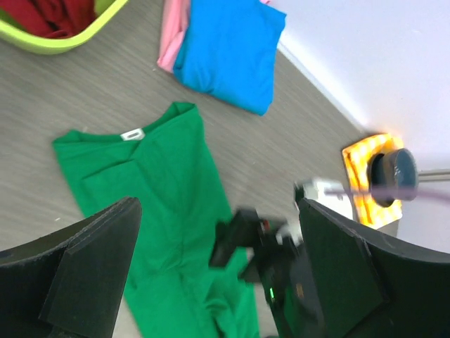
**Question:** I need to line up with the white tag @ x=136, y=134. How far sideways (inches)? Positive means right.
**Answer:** -5

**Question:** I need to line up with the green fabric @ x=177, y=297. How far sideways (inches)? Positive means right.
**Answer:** -3

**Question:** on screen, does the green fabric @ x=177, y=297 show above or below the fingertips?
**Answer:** below

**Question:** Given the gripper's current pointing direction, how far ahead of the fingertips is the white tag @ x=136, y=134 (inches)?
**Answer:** 9

